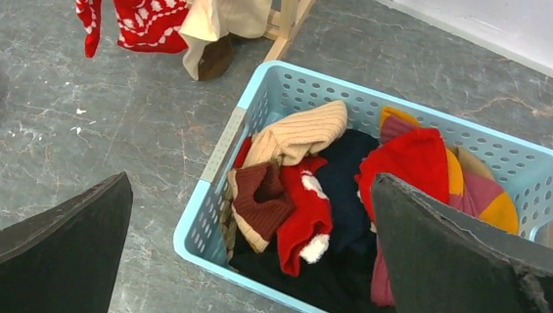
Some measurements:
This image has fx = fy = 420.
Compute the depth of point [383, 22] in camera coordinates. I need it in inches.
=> 22.0 in.
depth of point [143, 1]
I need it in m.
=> 0.349 m.
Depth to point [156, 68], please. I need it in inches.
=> 20.0 in.
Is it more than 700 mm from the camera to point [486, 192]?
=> No.
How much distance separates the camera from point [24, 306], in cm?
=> 8.1 cm.
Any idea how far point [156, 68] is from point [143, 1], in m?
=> 0.164 m.
